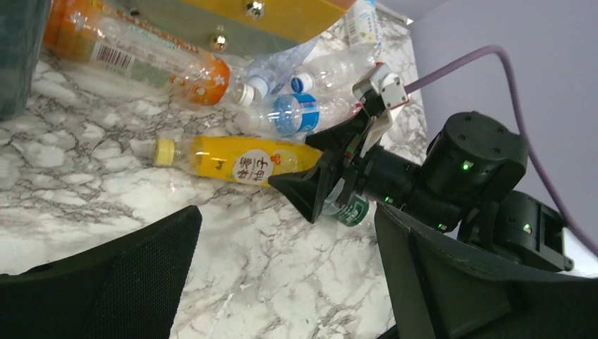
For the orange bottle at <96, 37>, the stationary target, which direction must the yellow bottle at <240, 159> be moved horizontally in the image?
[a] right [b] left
[b] left
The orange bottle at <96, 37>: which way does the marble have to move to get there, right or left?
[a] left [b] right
[a] left
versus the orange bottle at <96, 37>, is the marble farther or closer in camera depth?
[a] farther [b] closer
[a] farther
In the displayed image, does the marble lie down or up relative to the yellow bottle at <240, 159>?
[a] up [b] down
[b] down
